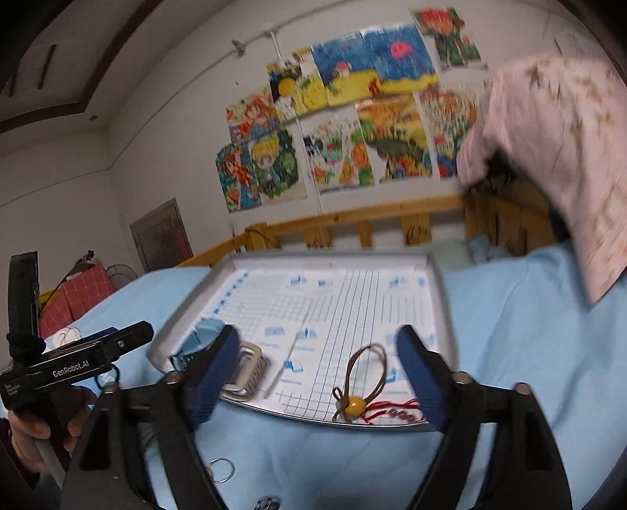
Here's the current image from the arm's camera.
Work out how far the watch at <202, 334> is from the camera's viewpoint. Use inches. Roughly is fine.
10 inches
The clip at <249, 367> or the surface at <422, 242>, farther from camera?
The surface at <422, 242>
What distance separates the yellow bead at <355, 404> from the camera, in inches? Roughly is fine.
7 inches
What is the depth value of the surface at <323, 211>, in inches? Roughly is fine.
43 inches
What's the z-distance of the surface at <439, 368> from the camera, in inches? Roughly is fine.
3 inches
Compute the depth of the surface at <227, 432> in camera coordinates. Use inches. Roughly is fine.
7 inches
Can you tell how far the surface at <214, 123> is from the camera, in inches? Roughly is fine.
44 inches
